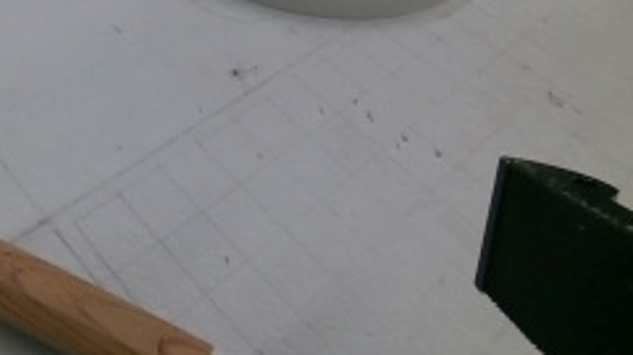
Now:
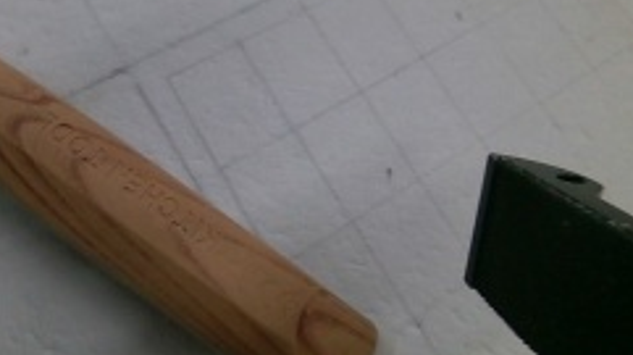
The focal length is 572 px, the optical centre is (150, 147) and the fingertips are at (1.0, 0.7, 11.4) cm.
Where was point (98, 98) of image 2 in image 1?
[30, 241]
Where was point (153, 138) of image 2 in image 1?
[69, 261]
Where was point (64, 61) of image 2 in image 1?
[6, 222]
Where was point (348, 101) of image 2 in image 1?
[193, 219]
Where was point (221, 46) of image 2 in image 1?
[108, 197]
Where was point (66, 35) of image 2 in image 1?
[6, 205]
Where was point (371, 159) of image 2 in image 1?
[214, 252]
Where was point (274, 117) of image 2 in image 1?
[146, 236]
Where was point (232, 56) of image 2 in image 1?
[115, 202]
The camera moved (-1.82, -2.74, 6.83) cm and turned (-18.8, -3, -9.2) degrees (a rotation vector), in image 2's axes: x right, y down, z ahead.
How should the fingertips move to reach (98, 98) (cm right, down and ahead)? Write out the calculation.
Same point in image 1: (30, 241)
Lens distortion: small
With the camera's turn undone = (30, 241) rotated by (18.8, 3, 9.2) degrees = (62, 34)
Parallax in y = 34 - 98 = -64 px
Pixels from centre = 34 - 147 = -113 px
Depth = (focal length * move down - pixels from centre * move ahead) / parallax = (572 * (-2.74) - (-113) * 6.83) / (-64) = (-1567.28 - (-771.79)) / (-64) = -795.49 / (-64) = 12.4 cm
Right of the camera = (x - centre x) * depth / focal length = (98 - 150) * 12.4 / 572 = -1.1 cm
Down from the camera = (y - centre y) * depth / focal length = (98 - 147) * 12.4 / 572 = -1.1 cm
Offset = (right, down, depth) - fingertips = (-1.1, -1.1, 12.4) - (1.0, 0.7, 11.4) = (-2.1, -1.8, 1.0) cm
Between the fingers? no
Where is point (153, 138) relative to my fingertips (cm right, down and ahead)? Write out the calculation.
Same point in image 1: (69, 261)
Lens distortion: small
With the camera's turn undone = (69, 261) rotated by (18.8, 3, 9.2) degrees = (98, 60)
Parallax in y = 60 - 138 = -78 px
Pixels from centre = 60 - 147 = -87 px
Depth = (focal length * move down - pixels from centre * move ahead) / parallax = (572 * (-2.74) - (-87) * 6.83) / (-78) = (-1567.28 - (-594.21)) / (-78) = -973.07 / (-78) = 12.5 cm
Right of the camera = (x - centre x) * depth / focal length = (153 - 150) * 12.5 / 572 = 0.1 cm
Down from the camera = (y - centre y) * depth / focal length = (138 - 147) * 12.5 / 572 = -0.2 cm
Offset = (right, down, depth) - fingertips = (0.1, -0.2, 12.5) - (1.0, 0.7, 11.4) = (-0.9, -0.9, 1.1) cm
Between the fingers? maybe
